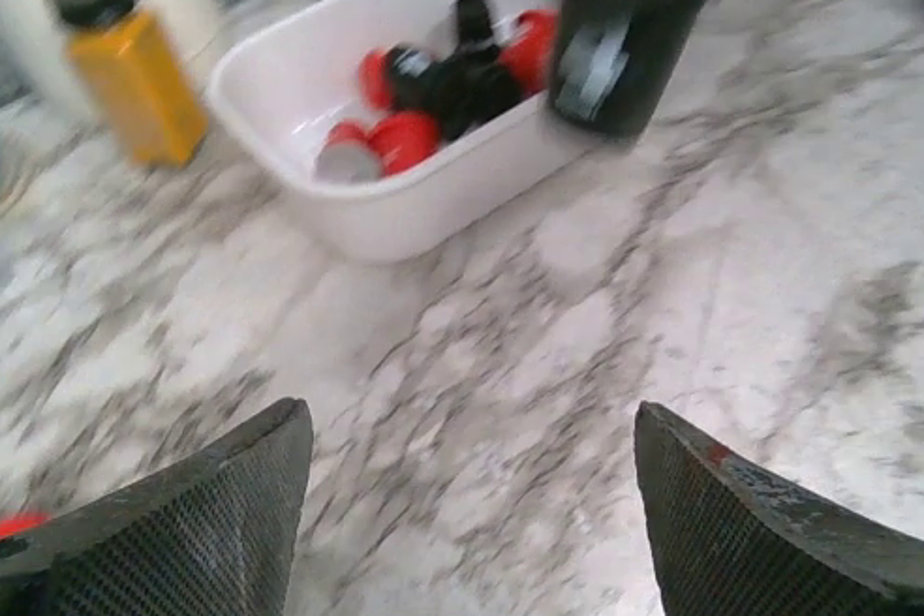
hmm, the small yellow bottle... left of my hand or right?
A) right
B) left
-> B
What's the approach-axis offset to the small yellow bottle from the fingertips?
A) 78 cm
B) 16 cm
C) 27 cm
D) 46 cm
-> C
